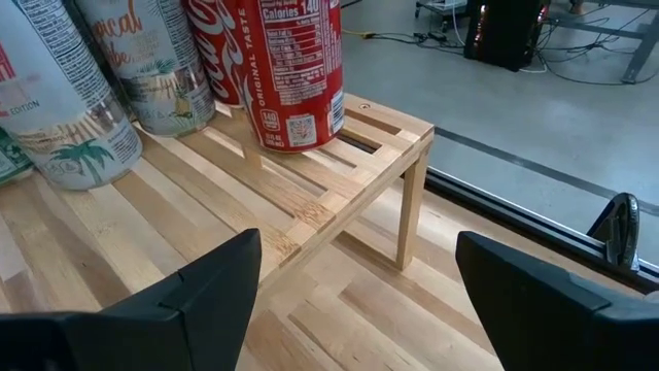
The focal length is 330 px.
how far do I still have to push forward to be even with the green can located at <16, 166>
4.0 inches

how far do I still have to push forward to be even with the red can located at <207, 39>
6.0 inches

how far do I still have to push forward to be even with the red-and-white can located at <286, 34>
3.3 inches

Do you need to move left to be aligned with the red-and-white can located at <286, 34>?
Yes

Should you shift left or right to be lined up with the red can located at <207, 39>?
Left

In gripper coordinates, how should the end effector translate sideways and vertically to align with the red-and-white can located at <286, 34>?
Left by 1.4 inches, up by 2.7 inches

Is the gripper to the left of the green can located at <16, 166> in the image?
No

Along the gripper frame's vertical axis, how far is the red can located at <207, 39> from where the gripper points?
Up by 2.7 inches

